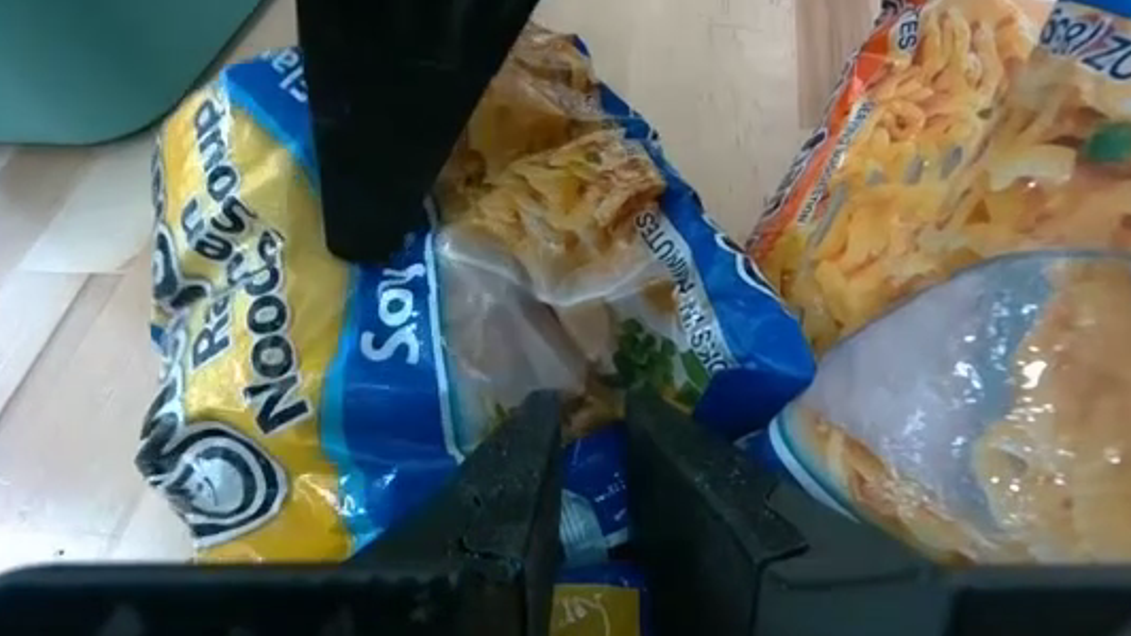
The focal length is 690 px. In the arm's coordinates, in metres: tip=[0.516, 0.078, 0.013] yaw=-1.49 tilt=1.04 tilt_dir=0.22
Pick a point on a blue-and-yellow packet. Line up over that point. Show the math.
Blue-and-yellow packet: at (377, 356)
Spot straight below the gripper: (594, 419)
Error right in the image ≈ -0.027 m
Error up in the image ≈ 0.000 m
Image right, in the arm's axes = (cos(yaw), sin(yaw)) = (cos(-1.49), sin(-1.49)) = (0.081, -0.997)
Image up, in the arm's axes = (-sin(yaw), cos(yaw)) = (0.997, 0.081)
Move = error right × image right + error up × image up = -0.027 × (0.081, -0.997) + 0.000 × (0.997, 0.081) = (-0.002, 0.027) m
Target = tip + move = (0.516, 0.078) + (-0.002, 0.027) = (0.514, 0.105) m
Length of the move = √((-0.002)² + 0.027²) = 0.027 m
Already lined up (within 0.02 m)? 0.027 ≥ 0.02, so no
